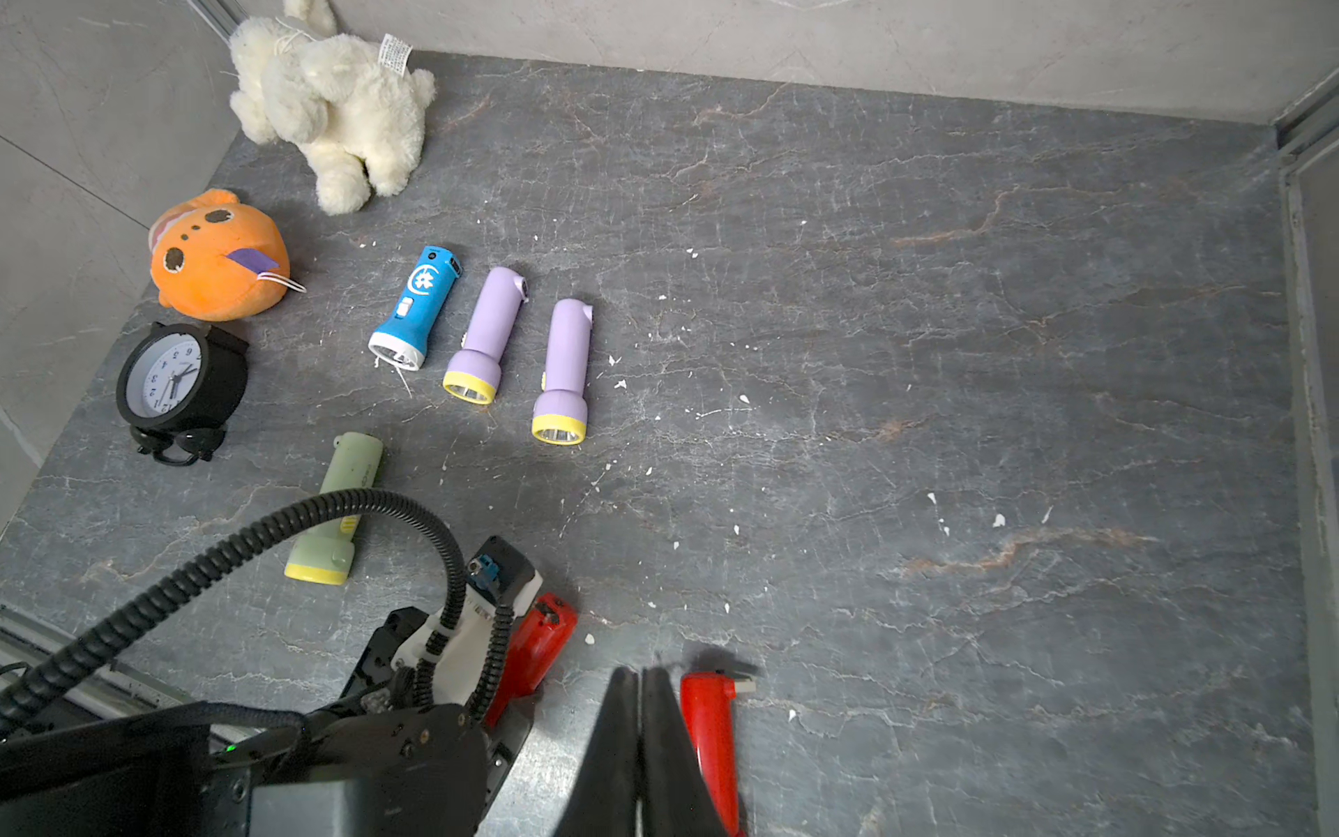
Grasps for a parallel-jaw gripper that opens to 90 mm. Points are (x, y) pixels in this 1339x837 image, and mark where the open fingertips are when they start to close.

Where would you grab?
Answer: [[467, 324], [509, 399]]

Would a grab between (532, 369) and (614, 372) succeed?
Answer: Yes

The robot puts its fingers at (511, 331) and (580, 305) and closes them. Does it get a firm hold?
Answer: No

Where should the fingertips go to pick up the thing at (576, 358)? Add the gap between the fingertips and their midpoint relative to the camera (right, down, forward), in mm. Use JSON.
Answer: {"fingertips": [[540, 381], [601, 382]], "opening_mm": 58, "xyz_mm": [-68, -32, 426]}

